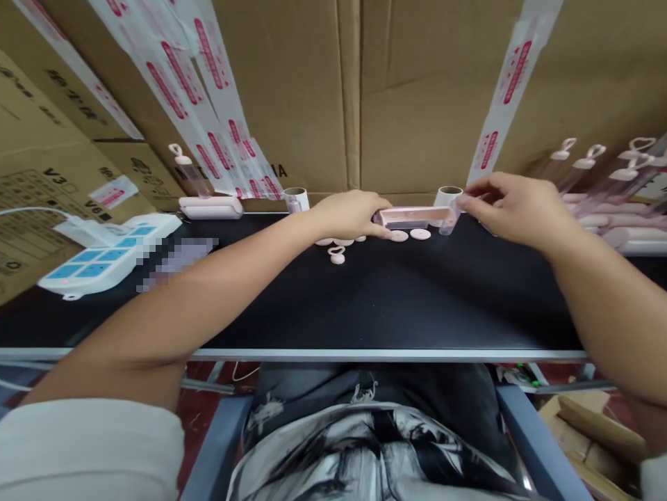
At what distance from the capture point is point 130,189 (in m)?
0.499

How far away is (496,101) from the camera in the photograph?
1.071 ft

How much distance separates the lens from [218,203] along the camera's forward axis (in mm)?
489

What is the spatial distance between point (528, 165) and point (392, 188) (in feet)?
0.874

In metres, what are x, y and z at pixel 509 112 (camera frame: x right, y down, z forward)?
(0.289, -0.299, 0.336)

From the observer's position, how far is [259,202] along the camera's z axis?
0.526m

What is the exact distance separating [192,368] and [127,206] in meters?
0.945

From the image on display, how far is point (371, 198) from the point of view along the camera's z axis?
0.280m

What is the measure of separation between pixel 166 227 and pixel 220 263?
36.3 centimetres

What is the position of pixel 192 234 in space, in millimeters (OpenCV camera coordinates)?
(-328, -52, 548)

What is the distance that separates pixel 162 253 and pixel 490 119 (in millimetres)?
686

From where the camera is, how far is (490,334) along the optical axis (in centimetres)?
26.1

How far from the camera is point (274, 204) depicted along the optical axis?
1.731ft

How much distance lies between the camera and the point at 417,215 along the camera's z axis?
0.346 m

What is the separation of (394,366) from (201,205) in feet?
1.986

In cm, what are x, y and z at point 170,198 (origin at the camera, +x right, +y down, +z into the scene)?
(-36.1, -15.6, 52.5)

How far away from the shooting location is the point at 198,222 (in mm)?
531
